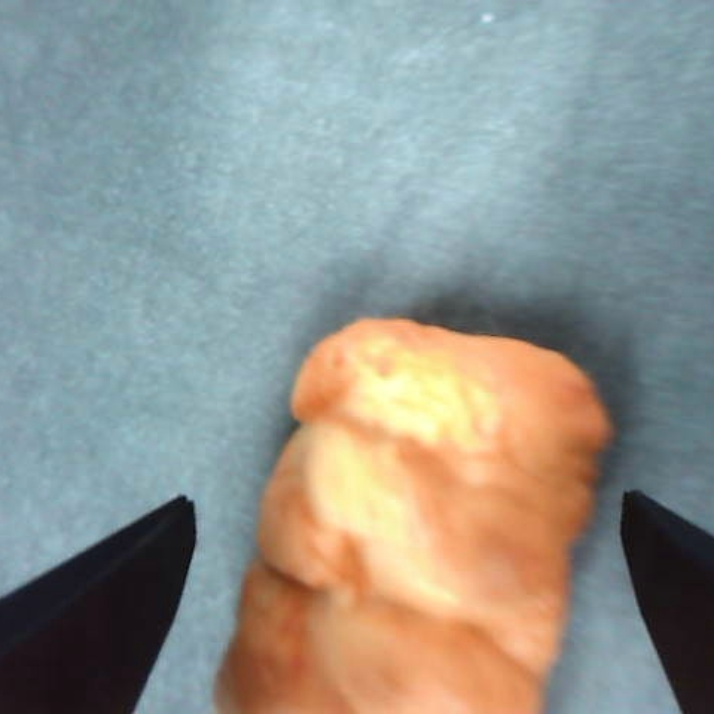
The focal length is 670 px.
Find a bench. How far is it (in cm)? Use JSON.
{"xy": [145, 223], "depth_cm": 15.8}
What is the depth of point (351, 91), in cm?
15.6
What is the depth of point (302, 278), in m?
0.153
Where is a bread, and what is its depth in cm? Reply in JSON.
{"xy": [426, 521], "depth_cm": 10.3}
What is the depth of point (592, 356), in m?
0.144
